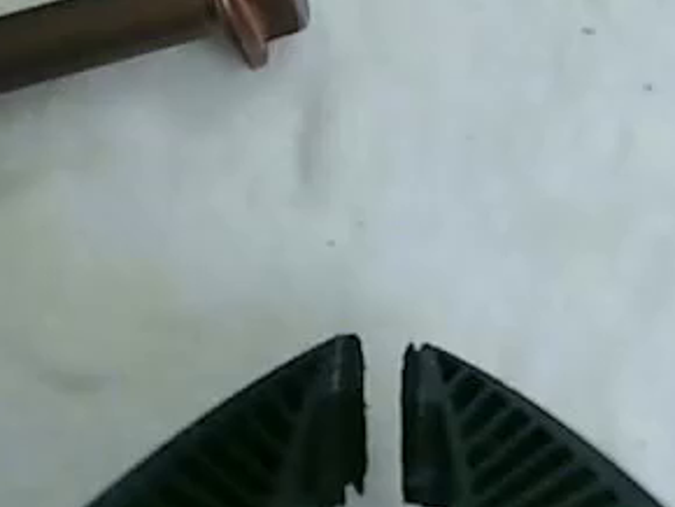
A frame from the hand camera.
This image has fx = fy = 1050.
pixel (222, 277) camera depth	0.146 metres
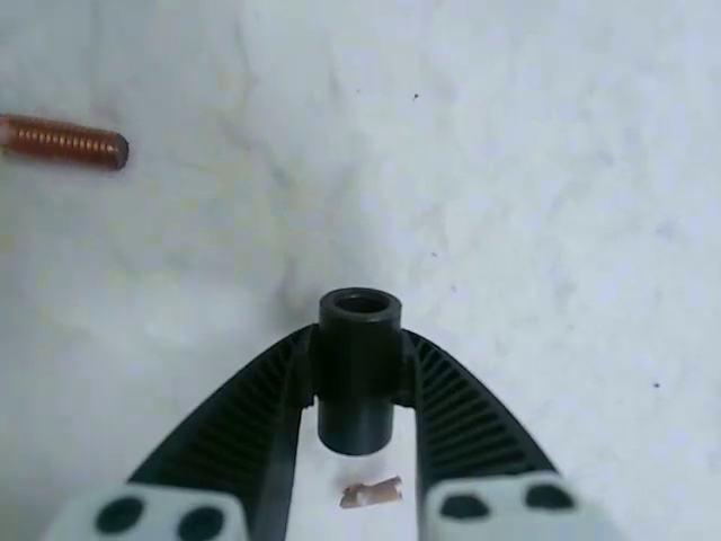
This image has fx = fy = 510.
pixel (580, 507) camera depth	0.073 metres
